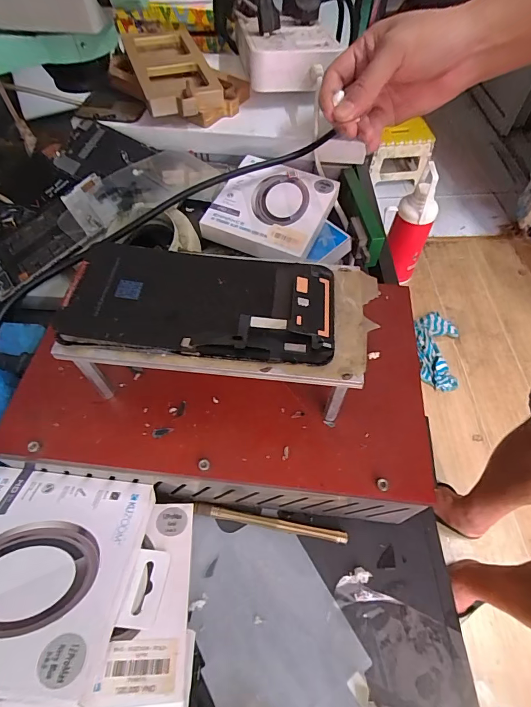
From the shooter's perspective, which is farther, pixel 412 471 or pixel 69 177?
pixel 69 177

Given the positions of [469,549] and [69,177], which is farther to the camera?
[469,549]

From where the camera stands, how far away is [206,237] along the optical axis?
379mm

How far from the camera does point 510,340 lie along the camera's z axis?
133.0cm

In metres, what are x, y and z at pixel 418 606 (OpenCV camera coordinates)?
(0.101, 0.167, 0.252)

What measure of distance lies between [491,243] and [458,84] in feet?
4.70

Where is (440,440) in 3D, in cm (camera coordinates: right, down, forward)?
(51.2, 25.6, 111.9)

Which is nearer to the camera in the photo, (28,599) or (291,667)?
(28,599)

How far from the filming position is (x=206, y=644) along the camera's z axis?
23.5 centimetres

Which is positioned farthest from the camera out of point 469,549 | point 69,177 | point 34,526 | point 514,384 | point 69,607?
point 514,384

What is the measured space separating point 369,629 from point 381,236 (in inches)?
12.76

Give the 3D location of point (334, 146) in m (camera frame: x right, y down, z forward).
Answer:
(0.073, -0.220, 0.407)

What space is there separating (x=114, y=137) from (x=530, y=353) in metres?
1.40

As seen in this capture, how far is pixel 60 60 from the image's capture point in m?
0.34

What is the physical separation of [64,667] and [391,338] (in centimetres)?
25.3

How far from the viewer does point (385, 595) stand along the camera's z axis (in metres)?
0.25

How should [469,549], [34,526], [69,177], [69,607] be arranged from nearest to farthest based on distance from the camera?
[69,607] → [34,526] → [69,177] → [469,549]

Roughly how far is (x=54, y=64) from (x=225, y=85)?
0.18 meters

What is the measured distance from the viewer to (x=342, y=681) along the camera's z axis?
8.88 inches

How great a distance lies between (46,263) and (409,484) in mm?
354

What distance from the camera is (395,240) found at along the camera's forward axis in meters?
1.37

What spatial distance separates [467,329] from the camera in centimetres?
135.0

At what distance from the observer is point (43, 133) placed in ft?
1.87
